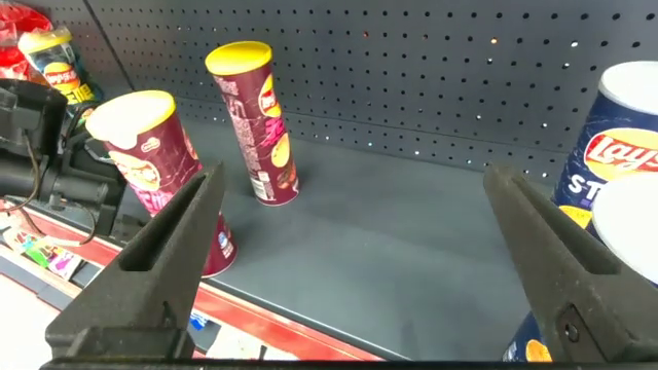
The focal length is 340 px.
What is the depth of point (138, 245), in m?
0.080
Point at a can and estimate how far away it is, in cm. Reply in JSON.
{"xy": [239, 63], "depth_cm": 33.5}
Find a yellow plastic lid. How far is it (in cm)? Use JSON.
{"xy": [126, 116], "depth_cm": 26.8}
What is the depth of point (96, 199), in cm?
37.7
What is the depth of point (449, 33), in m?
0.384
